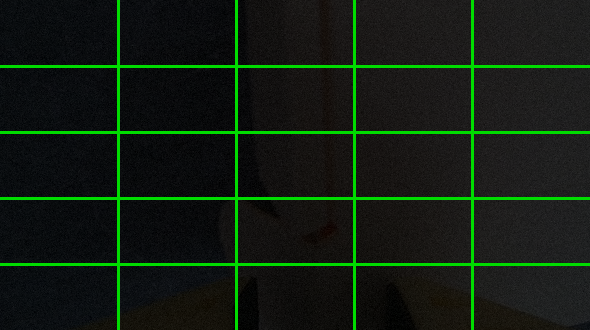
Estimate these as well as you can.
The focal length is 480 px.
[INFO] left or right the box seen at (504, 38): Right
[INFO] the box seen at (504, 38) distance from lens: 8.9 cm
